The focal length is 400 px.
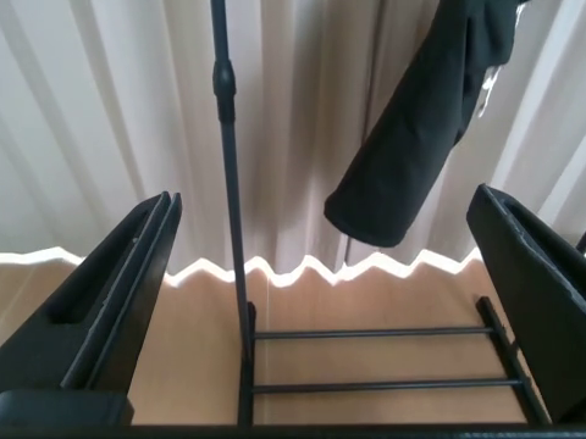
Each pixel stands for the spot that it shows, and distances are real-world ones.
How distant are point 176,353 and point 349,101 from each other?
35.60 inches

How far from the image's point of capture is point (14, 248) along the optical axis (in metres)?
1.40

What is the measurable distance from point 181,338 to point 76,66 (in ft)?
2.77

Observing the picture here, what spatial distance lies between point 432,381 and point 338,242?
501 mm

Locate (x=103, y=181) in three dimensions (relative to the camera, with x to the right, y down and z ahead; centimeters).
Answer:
(-58.7, -11.9, 121.9)

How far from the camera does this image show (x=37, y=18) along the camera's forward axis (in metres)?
0.94

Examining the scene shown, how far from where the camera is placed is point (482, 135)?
1056 mm

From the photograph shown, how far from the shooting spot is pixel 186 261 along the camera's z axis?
141.3 cm

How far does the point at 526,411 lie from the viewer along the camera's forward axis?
3.547 feet

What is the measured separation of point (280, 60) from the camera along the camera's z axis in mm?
949

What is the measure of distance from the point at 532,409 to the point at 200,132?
118.8cm

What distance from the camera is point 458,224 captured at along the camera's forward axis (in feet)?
4.12

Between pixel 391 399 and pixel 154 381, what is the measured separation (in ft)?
2.24

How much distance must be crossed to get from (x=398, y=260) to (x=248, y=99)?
752 millimetres

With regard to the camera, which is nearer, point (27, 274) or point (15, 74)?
point (15, 74)

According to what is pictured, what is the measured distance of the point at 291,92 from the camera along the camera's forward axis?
990 mm

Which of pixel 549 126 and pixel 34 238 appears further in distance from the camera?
pixel 34 238

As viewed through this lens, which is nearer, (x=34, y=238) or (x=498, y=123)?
(x=498, y=123)

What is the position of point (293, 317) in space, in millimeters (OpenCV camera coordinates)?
(2, 323, 1294)

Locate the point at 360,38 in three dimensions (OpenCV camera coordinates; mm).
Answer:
(157, -421, 914)

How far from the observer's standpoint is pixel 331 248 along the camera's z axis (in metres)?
1.34
